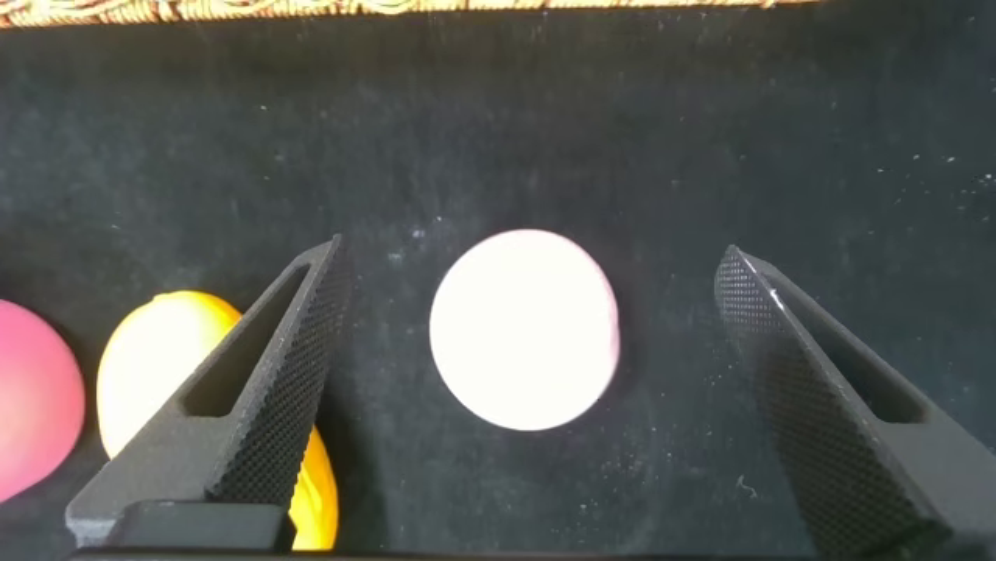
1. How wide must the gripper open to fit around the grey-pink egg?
0.06 metres.
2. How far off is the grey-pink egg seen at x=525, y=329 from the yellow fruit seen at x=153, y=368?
0.12 metres.
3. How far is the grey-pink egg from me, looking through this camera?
0.16 metres.
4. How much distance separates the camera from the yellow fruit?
0.16 metres.
